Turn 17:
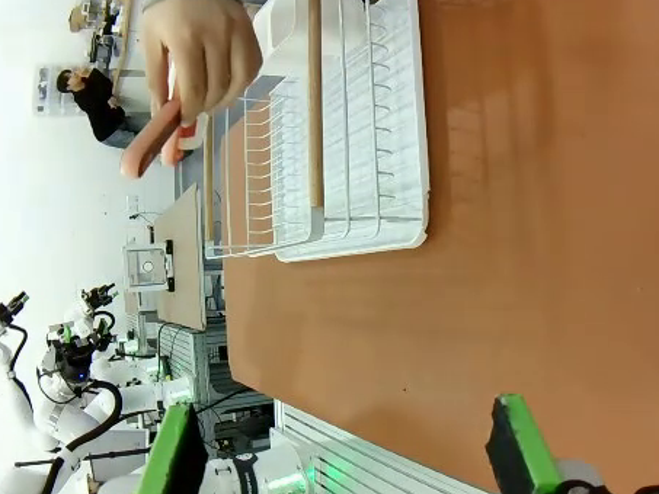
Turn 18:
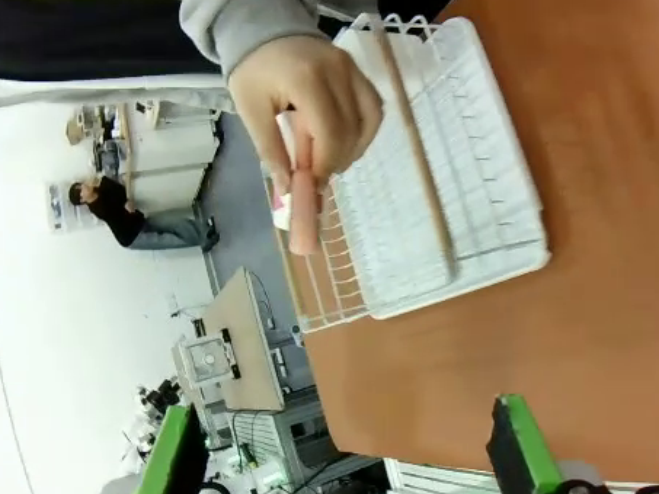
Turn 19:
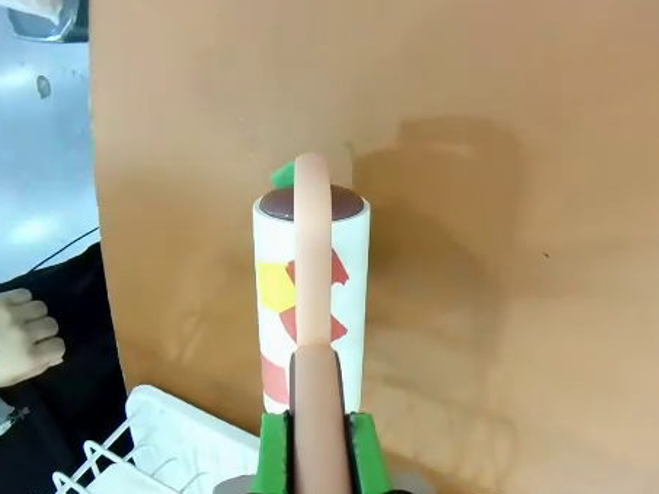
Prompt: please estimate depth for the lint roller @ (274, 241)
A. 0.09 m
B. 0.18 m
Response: B

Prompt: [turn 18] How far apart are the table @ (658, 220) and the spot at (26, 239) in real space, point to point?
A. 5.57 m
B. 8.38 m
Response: A

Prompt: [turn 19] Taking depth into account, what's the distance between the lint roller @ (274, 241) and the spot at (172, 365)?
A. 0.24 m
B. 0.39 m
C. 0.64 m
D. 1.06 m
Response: A

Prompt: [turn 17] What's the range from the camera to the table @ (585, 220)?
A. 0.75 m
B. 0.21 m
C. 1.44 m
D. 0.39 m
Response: D

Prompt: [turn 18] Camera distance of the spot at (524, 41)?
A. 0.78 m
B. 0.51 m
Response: B

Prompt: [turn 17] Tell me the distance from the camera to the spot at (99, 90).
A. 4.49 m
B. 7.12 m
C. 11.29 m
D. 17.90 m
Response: A

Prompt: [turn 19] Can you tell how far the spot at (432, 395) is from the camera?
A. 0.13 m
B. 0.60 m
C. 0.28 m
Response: C

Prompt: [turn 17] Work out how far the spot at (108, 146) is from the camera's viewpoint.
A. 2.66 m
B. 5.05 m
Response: B

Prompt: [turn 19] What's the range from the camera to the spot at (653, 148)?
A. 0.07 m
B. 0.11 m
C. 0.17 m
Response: C

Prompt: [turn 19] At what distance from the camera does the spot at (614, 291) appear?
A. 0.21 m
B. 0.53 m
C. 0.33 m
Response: A

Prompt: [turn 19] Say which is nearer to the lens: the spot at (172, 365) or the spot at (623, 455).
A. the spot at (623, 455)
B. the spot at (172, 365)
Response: A

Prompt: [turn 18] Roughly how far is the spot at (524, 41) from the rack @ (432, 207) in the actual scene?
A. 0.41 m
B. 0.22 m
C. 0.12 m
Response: B

